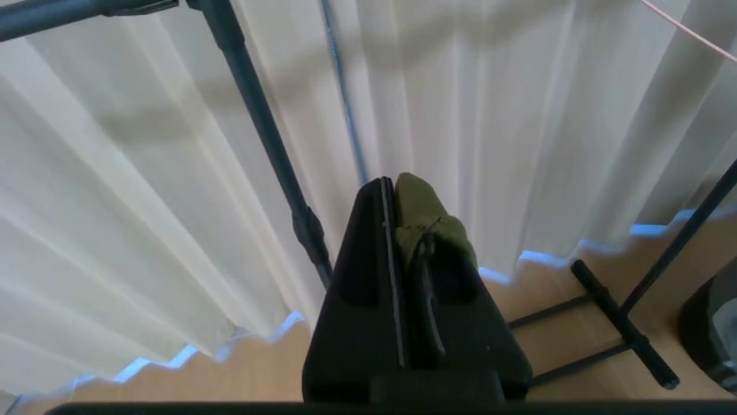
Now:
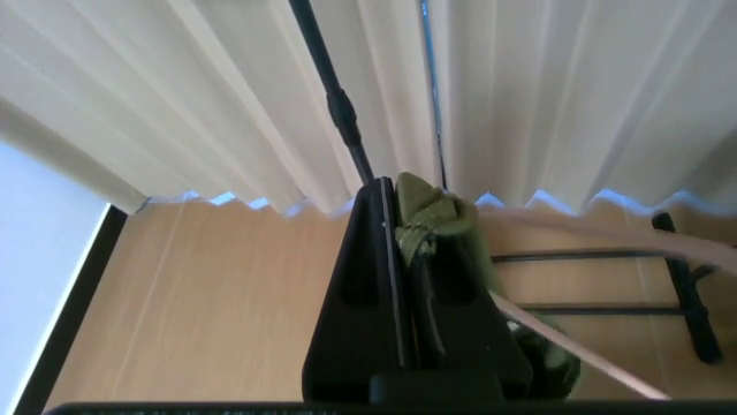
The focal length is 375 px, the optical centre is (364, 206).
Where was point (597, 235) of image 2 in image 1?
[534, 294]
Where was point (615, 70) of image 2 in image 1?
[516, 150]
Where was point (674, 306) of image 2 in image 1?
[620, 342]
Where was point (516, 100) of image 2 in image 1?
[442, 189]
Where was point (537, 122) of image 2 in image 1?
[462, 205]
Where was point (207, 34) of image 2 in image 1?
[117, 176]
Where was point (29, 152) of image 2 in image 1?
out of view
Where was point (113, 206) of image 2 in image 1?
out of view
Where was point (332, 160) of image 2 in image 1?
[266, 284]
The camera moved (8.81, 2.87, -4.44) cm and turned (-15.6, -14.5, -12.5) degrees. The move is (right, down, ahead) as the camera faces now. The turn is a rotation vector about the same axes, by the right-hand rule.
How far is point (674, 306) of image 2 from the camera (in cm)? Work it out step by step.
Same point in image 1: (620, 342)
Lens distortion: small
Without the rotation = (620, 342) rotated by (15.6, 14.5, 12.5) degrees = (724, 320)
Parallax in x = 724 - 674 = 50 px
Pixels from centre = 724 - 364 = 360 px
Depth = (focal length * move right - pixels from centre * move ahead) / parallax = (375 * 8.81 - 360 * (-4.44)) / 50 = (3303.75 - (-1598.4)) / 50 = 4902.15 / 50 = 98.0 cm
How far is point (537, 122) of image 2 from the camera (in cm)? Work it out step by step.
Same point in image 1: (462, 205)
Lens distortion: small
Without the rotation = (462, 205) rotated by (15.6, 14.5, 12.5) degrees = (588, 131)
Parallax in x = 588 - 537 = 51 px
Pixels from centre = 588 - 364 = 224 px
Depth = (focal length * move right - pixels from centre * move ahead) / parallax = (375 * 8.81 - 224 * (-4.44)) / 51 = (3303.75 - (-994.56)) / 51 = 4298.31 / 51 = 84.3 cm
